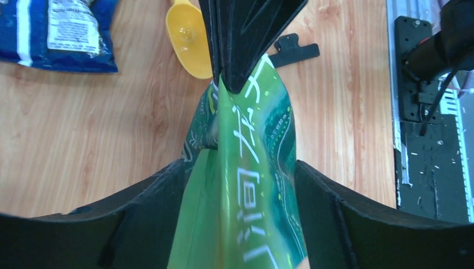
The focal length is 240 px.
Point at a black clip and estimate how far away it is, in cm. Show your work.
Position in the image: (292, 53)
Edge pixels: (289, 34), (296, 61)
Apparent size = sqrt((296 - 289)^2 + (61 - 34)^2) = 28 px
Physical size ≈ 4.7 cm
Distance = focal length * physical size / apparent size = 240 * 4.7 / 28 = 40.3 cm
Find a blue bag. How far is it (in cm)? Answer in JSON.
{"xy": [55, 33], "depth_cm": 28.8}
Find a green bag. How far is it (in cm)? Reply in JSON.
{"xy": [251, 139], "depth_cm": 17.1}
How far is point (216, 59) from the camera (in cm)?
14.9
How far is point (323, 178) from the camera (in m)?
0.114
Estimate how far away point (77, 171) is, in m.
0.307
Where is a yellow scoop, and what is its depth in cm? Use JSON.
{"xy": [185, 22], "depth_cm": 34.8}
